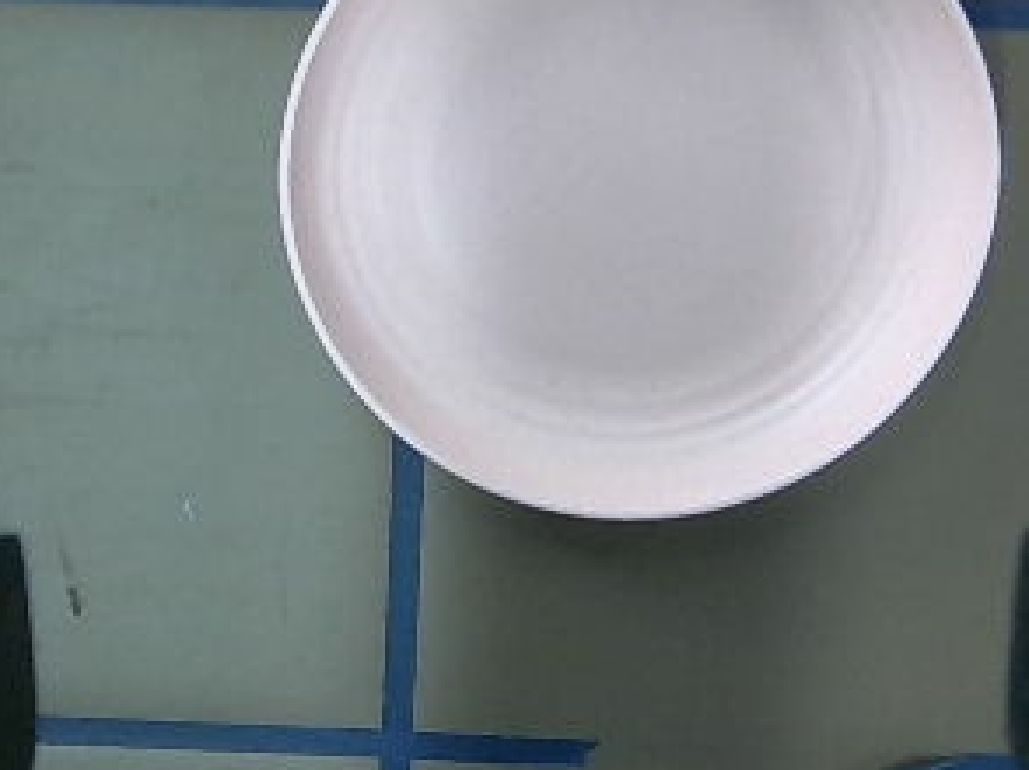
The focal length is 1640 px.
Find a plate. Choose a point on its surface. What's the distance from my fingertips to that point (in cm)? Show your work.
Where the fingertips would meet: at (517, 576), depth ≈ 15.9 cm
Plate: at (638, 152), depth ≈ 47.4 cm
Ahead = object depth − fingertip depth = 47.4 − 15.9 = 31.5 cm
Right of the fingertips ≈ 5.8 cm
Down from the fingertips ≈ -4.6 cm
Distance = √(ahead² + right² + down²) = √(31.5² + 5.8² + (-4.6)²) = 32.4 cm
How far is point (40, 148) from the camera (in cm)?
48.3
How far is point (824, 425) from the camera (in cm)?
47.1
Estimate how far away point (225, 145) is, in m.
0.48
